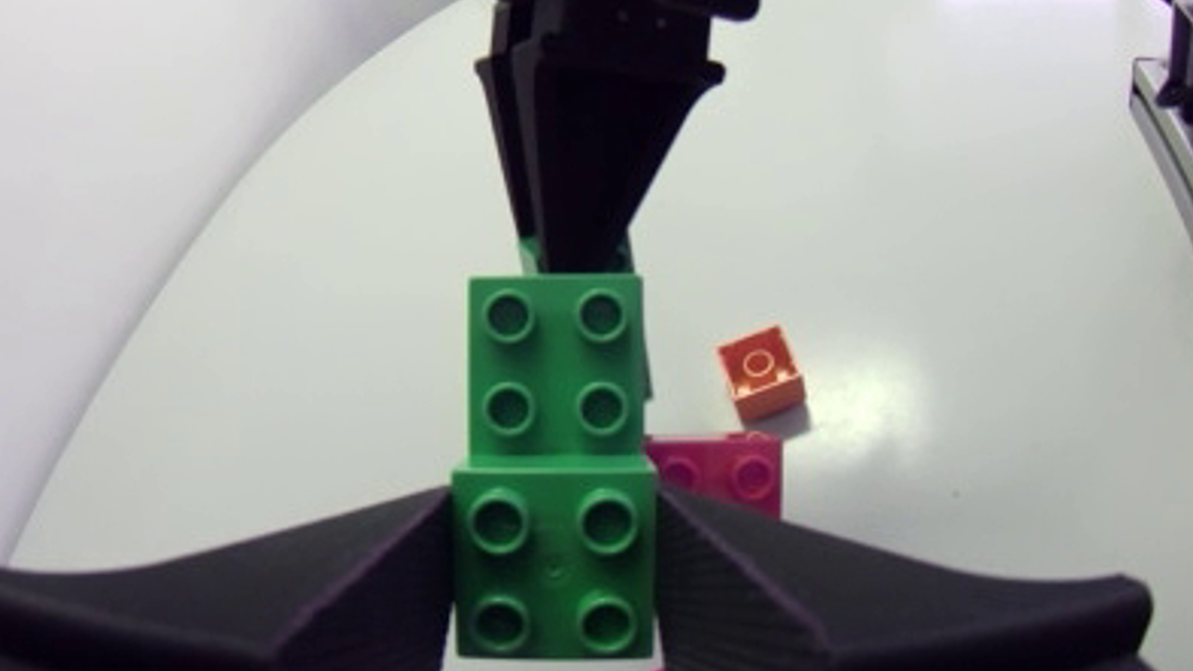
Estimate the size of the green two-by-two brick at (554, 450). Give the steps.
Actual size ≈ 6.6 cm
Edge pixels: (554, 277), (554, 657)
Size in pixels = 657 − 277 = 380 px
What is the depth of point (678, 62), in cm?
15.7
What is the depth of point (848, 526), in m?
0.245
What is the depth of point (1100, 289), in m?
0.250
